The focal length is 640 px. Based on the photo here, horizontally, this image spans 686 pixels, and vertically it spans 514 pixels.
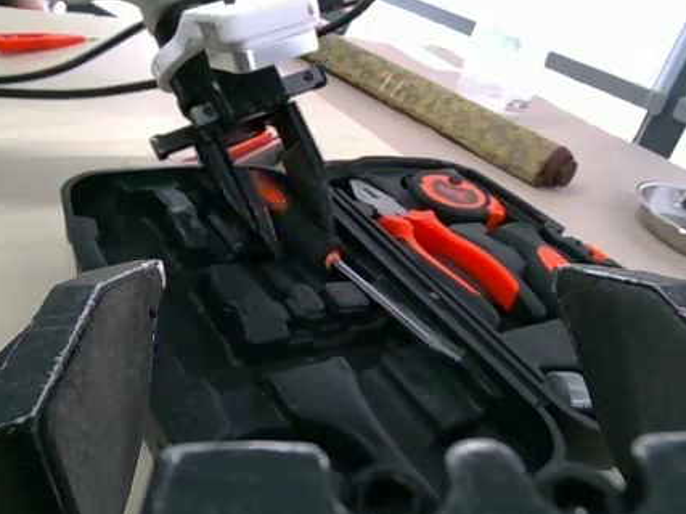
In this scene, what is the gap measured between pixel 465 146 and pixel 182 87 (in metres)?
0.358

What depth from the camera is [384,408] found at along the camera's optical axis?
0.815 ft

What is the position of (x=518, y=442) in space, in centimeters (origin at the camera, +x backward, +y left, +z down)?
(-24.5, -6.8, 7.1)

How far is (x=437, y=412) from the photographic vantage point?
249 mm

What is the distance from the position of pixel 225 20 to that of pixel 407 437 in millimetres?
178

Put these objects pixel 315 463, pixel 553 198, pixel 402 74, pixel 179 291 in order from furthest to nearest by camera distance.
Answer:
1. pixel 402 74
2. pixel 553 198
3. pixel 179 291
4. pixel 315 463

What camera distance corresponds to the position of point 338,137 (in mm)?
551

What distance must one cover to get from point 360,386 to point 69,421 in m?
0.202

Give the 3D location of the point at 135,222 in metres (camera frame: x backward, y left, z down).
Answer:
(-0.325, 0.107, -0.018)

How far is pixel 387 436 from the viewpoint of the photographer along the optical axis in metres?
0.222

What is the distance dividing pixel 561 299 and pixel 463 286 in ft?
0.690

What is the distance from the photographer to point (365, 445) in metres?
0.216

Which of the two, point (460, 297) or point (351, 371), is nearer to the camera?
point (351, 371)

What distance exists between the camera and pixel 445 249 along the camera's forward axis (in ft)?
1.164

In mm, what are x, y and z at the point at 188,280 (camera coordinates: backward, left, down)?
(-293, 71, 11)

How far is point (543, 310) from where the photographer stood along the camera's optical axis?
320 mm

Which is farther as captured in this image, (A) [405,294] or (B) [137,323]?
(A) [405,294]

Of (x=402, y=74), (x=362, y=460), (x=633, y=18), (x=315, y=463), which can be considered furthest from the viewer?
(x=633, y=18)

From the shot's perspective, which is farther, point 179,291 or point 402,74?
point 402,74

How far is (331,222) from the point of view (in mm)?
325

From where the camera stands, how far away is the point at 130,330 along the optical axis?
3.41 inches

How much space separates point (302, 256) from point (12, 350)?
250mm

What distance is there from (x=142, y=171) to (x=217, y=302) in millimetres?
106
